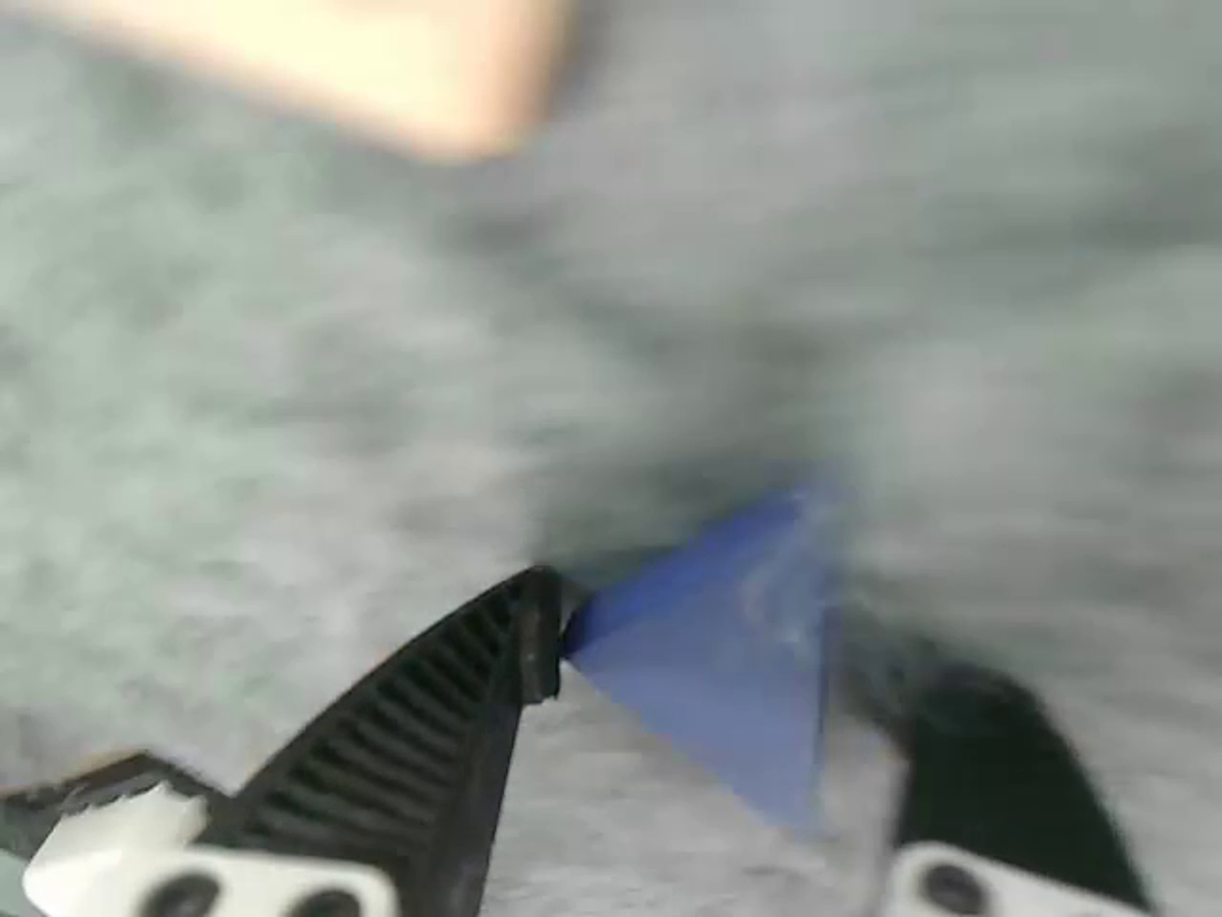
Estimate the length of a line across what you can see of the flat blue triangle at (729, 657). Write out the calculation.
Physical span ≈ 3.4 cm
Edges: (565, 649), (825, 662)
Apparent span = √((825 − 565)² + (662 − 649)²) = 260 px
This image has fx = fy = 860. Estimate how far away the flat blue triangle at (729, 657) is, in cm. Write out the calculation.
Distance = focal length × physical span / apparent span = 860 × 3.4 / 260 = 11.2 cm
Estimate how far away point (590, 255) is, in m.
0.08
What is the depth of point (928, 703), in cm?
11.2
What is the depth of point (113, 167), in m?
0.09
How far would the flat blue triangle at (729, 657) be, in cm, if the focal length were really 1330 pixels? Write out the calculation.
Distance = focal length × physical span / apparent span = 1330 × 3.4 / 260 = 17.4 cm
